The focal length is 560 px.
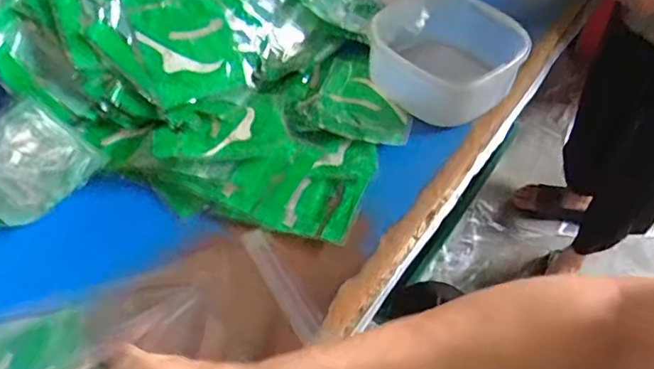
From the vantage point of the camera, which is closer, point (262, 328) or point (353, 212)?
point (262, 328)

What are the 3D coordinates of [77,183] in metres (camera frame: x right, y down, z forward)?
(-0.242, -0.001, 0.562)

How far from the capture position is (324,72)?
67.5 cm

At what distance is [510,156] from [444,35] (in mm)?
930

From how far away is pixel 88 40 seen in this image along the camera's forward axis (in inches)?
22.99

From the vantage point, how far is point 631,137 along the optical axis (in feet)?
3.78

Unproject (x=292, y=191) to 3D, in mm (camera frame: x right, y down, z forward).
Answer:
(-33, 7, 550)

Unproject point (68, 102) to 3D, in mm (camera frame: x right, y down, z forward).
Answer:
(-266, -84, 595)

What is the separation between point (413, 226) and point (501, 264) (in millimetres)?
897

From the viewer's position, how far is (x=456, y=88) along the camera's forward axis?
1.835 feet

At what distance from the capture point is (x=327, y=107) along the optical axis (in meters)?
0.61

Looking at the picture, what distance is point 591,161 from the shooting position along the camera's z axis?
49.26 inches

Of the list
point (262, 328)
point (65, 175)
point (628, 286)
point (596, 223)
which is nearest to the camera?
point (628, 286)

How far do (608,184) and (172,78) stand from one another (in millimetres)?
1063

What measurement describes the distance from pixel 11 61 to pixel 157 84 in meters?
0.14

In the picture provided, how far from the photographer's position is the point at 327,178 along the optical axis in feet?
1.84

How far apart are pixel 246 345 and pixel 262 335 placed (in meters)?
0.01

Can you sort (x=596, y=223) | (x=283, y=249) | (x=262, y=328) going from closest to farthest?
(x=262, y=328)
(x=283, y=249)
(x=596, y=223)

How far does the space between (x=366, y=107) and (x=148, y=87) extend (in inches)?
9.28

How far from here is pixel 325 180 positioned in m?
0.56

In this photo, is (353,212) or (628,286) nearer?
(628,286)

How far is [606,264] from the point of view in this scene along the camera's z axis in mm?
1290

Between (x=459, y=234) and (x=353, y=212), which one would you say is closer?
(x=353, y=212)
